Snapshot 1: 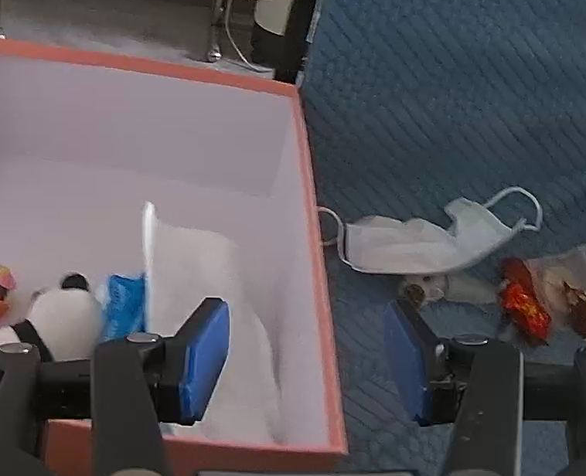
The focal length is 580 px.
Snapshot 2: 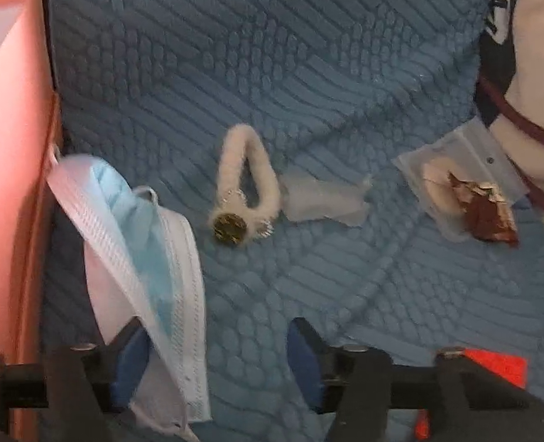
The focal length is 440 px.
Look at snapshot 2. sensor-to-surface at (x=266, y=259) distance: 25.9 cm
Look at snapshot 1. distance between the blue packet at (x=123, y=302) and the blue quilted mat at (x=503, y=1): 39.5 cm
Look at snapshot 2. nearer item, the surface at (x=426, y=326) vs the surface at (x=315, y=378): the surface at (x=315, y=378)
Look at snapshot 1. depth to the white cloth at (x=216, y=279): 38.9 cm
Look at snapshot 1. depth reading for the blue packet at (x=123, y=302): 35.0 cm
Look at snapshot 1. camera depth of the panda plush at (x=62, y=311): 32.6 cm
